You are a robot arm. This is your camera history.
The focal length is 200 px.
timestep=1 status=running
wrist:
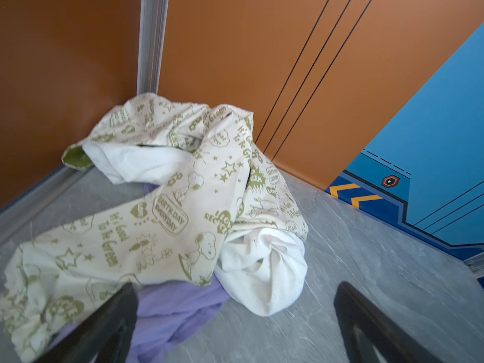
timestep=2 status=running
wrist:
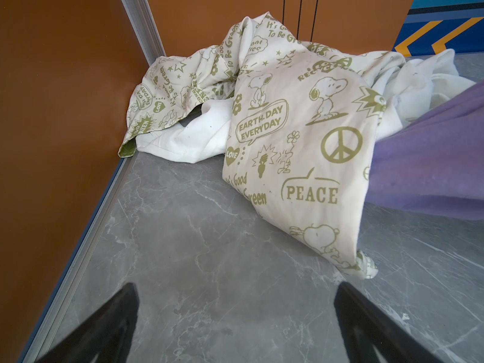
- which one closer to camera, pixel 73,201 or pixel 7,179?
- pixel 7,179
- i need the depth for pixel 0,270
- roughly 23.6 cm
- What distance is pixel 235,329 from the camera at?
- roughly 22.6 cm
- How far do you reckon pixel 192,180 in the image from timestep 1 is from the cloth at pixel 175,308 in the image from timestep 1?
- roughly 16.1 cm
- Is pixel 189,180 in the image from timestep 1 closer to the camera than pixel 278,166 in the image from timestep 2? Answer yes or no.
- no
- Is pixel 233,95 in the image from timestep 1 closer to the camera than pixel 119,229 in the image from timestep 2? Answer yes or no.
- no
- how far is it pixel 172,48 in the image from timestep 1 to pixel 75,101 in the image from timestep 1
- roughly 26.6 cm
